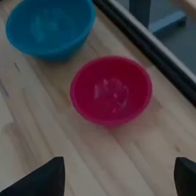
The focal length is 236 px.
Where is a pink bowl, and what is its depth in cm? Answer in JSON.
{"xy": [111, 89], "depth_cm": 37.7}
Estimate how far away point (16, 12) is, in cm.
41.2
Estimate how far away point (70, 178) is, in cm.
34.1
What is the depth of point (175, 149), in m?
0.341
